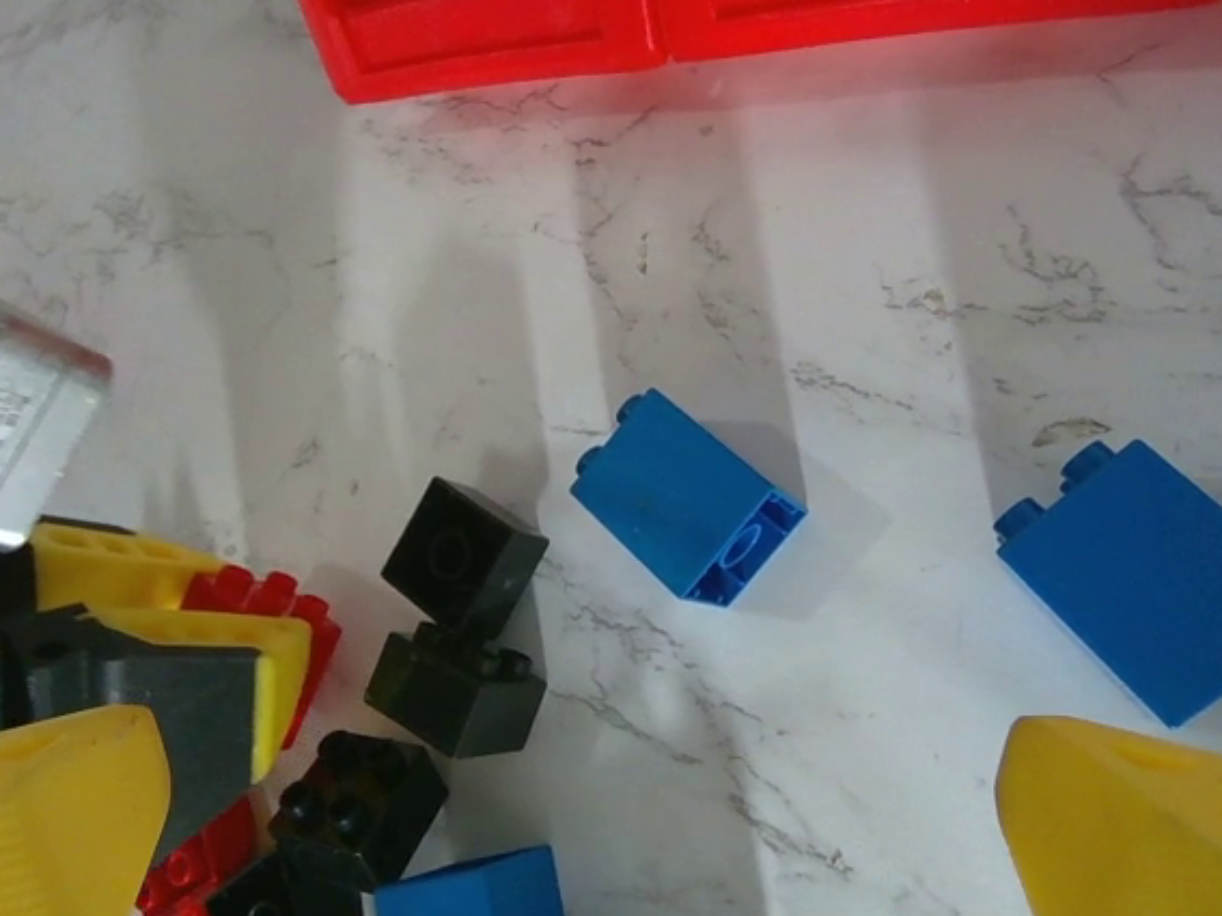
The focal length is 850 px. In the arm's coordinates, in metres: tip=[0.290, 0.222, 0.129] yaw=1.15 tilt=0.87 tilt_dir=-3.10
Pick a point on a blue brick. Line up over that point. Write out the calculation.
Blue brick: at (498, 897)
Going straight down, the gripper lands at: (825, 735)
Gap right in the picture: about -0.069 m
Gap up in the picture: about -0.035 m
Picture right, in the arm's axes = (cos(yaw), sin(yaw)) = (cos(1.15), sin(1.15)) = (0.408, 0.913)
Picture up, in the arm's axes = (-sin(yaw), cos(yaw)) = (-0.913, 0.408)
Move = gap right * picture right + gap up * picture up = -0.069 * (0.408, 0.913) + (-0.035) * (-0.913, 0.408) = (0.004, -0.077) m
Goal = tip + move = (0.290, 0.222) + (0.004, -0.077) = (0.294, 0.145) m
Length of the move = sqrt(0.004^2 + (-0.077)^2) = 0.077 m
Already lined up (within 0.02 m)? 0.077 >= 0.02, so no
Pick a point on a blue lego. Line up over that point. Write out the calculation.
Blue lego: at (1145, 567)
Going straight down, the gripper lands at: (825, 735)
Gap right in the picture: about 0.064 m
Gap up in the picture: about 0.029 m
Picture right, in the arm's axes = (cos(yaw), sin(yaw)) = (cos(1.15), sin(1.15)) = (0.408, 0.913)
Picture up, in the arm's axes = (-sin(yaw), cos(yaw)) = (-0.913, 0.408)
Move = gap right * picture right + gap up * picture up = 0.064 * (0.408, 0.913) + 0.029 * (-0.913, 0.408) = (0.000, 0.070) m
Goal = tip + move = (0.290, 0.222) + (0.000, 0.070) = (0.290, 0.292) m
Length of the move = sqrt(0.000^2 + 0.070^2) = 0.070 m
Already lined up (within 0.02 m)? 0.070 >= 0.02, so no
